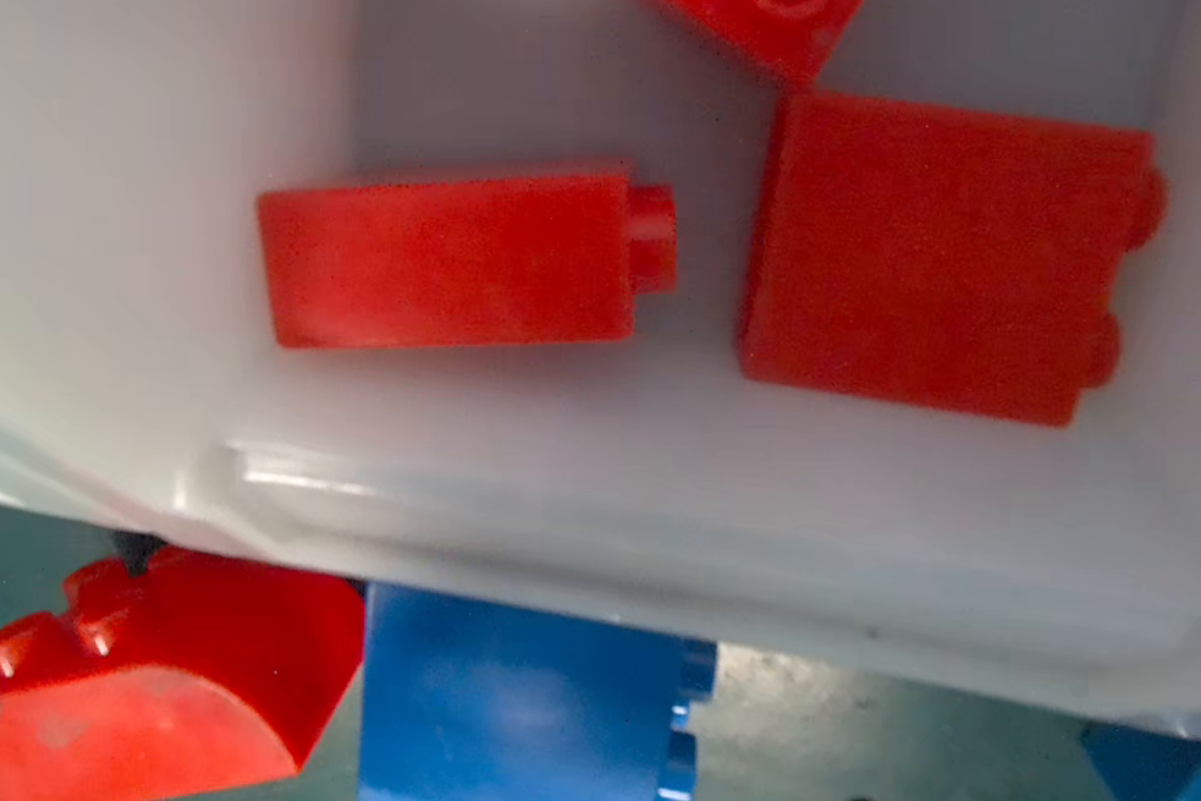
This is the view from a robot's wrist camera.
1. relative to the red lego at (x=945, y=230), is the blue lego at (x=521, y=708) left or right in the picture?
left
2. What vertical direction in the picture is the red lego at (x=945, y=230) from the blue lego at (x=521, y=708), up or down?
up
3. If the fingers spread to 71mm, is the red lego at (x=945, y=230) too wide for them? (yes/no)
No.
